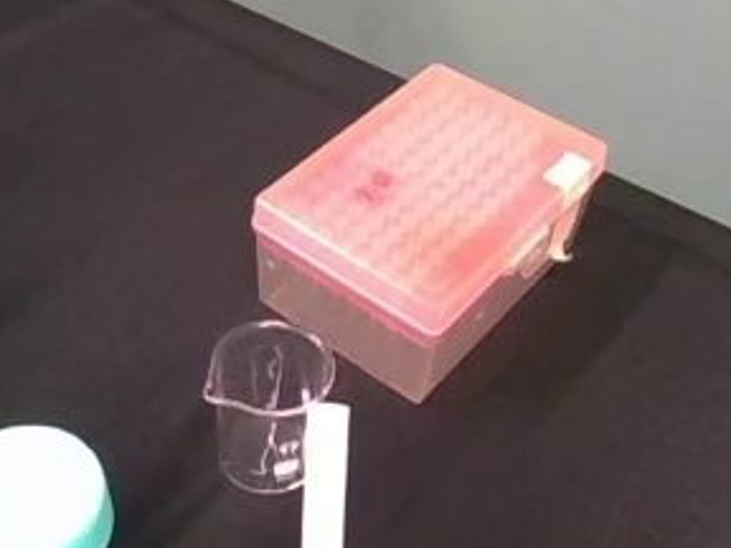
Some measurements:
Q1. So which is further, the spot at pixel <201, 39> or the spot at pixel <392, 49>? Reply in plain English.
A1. The spot at pixel <392, 49> is more distant.

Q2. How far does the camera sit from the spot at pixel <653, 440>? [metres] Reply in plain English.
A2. I'd say 0.37 metres.

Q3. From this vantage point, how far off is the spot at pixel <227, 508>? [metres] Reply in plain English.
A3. Roughly 0.33 metres.

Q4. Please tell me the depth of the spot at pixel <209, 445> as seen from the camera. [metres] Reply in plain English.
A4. I'd say 0.35 metres.

